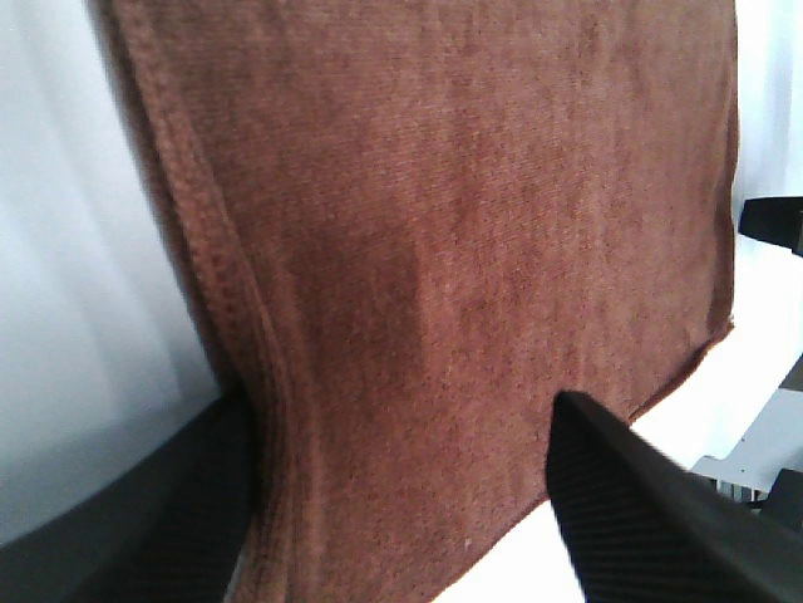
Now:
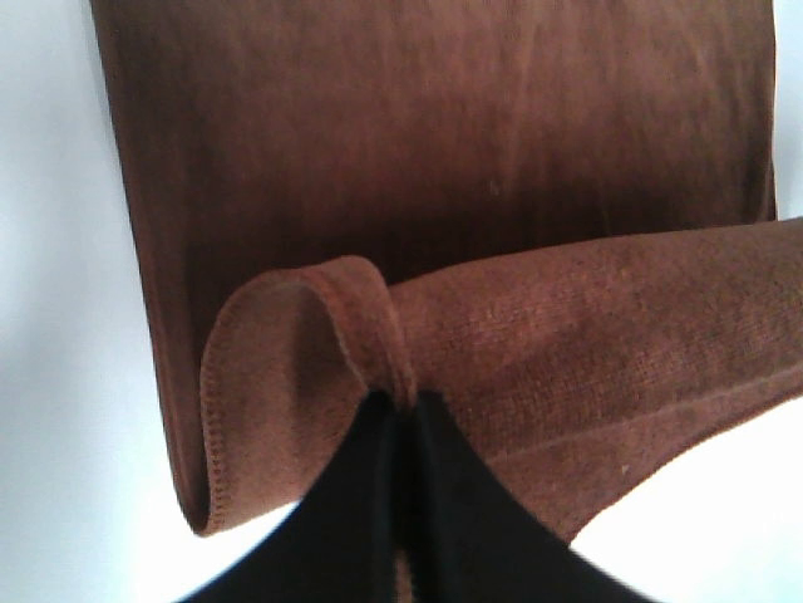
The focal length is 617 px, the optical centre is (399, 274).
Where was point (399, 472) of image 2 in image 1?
on the gripper
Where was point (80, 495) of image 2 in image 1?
out of view
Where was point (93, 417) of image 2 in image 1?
out of view
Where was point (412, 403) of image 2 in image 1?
on the gripper
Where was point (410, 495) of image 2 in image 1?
on the gripper
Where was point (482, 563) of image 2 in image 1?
on the gripper
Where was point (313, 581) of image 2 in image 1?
on the gripper
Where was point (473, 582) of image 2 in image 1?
on the gripper
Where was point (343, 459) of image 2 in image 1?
on the gripper
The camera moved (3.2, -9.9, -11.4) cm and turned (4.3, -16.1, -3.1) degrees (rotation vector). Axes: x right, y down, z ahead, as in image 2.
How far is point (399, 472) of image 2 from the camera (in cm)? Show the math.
In image 1: it moves with the camera, so can't triangulate
Estimated depth ≈ 10.4 cm
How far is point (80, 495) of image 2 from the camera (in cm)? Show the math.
In image 1: out of view, so can't triangulate
Estimated depth ≈ 19.0 cm
